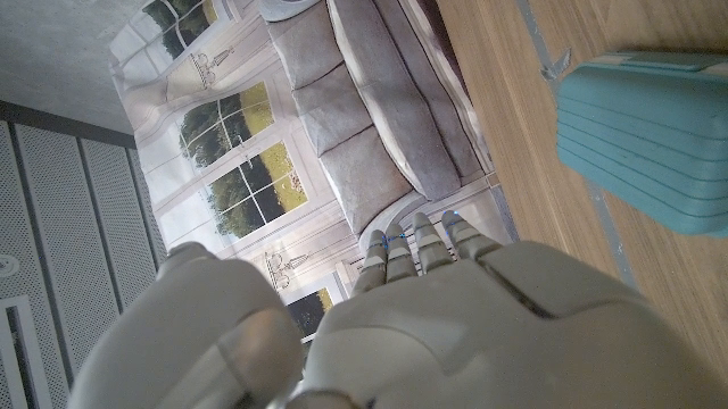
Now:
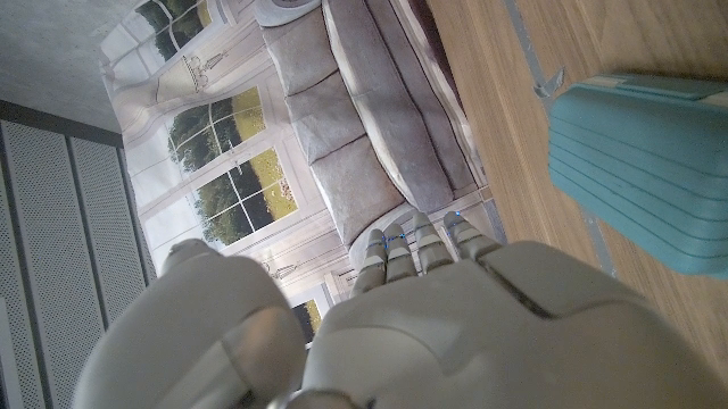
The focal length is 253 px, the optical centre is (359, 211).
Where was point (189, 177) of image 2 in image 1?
[201, 173]
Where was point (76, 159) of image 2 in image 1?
[88, 160]
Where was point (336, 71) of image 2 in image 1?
[341, 63]
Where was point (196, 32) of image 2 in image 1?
[202, 29]
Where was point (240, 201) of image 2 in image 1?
[252, 194]
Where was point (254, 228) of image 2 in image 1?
[265, 221]
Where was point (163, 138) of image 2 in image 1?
[174, 135]
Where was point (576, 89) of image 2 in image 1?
[582, 68]
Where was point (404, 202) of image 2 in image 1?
[412, 191]
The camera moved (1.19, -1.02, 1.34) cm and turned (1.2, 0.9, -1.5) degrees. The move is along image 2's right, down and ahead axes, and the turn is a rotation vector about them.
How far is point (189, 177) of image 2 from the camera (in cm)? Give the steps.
Same point in image 1: (201, 173)
Lens distortion: small
With the camera's turn undone = (201, 173) rotated by (-1.2, -0.9, 1.5) degrees = (197, 174)
Shift in x = 197 - 189 = 8 px, too small to triangulate
Depth by eye ≈ 65.3 cm
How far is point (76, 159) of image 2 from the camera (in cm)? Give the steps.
Same point in image 1: (88, 160)
Lens distortion: small
With the camera's turn undone = (88, 160) rotated by (-1.2, -0.9, 1.5) degrees = (82, 157)
Shift in x = 82 - 76 = 6 px, too small to triangulate
Depth by eye ≈ 119.7 cm
